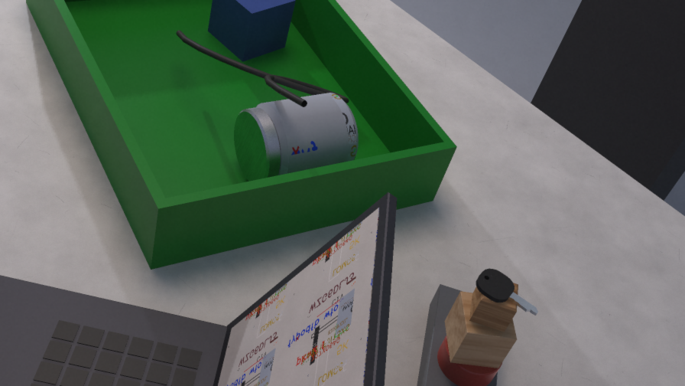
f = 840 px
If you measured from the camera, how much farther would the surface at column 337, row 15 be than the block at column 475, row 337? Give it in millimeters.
303
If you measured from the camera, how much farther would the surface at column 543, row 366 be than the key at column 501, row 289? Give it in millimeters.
120
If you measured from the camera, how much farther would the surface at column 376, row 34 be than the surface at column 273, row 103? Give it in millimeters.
276
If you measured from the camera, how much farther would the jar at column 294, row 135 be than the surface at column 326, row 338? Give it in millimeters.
242
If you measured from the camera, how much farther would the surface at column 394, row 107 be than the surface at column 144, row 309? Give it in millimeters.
203
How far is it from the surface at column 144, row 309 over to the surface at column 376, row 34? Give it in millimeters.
526
